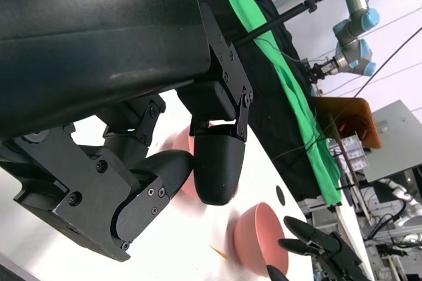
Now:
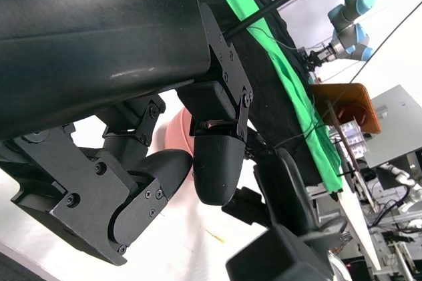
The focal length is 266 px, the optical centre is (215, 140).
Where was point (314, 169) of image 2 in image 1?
[313, 181]
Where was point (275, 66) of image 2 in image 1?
[280, 78]
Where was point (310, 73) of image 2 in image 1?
[312, 85]
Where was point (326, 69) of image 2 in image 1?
[329, 82]
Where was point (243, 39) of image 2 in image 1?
[249, 50]
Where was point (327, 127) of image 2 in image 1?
[327, 139]
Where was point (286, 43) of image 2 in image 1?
[290, 54]
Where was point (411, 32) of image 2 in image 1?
[413, 49]
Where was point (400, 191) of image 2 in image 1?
[395, 205]
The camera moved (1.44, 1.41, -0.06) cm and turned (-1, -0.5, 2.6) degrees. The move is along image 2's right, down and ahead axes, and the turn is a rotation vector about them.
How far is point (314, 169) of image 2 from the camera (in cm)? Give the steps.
Same point in image 1: (313, 181)
Lens distortion: small
Corrected for the turn = (313, 181) rotated by (1, 0.5, -2.6) degrees = (317, 172)
Shift in x = 317 - 314 = 3 px, too small to triangulate
Depth by eye ≈ 107.0 cm
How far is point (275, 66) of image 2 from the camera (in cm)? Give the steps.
Same point in image 1: (280, 78)
Lens distortion: small
Corrected for the turn = (280, 78) rotated by (1, 0.5, -2.6) degrees = (280, 70)
Shift in x = 280 - 275 = 5 px, too small to triangulate
Depth by eye ≈ 88.2 cm
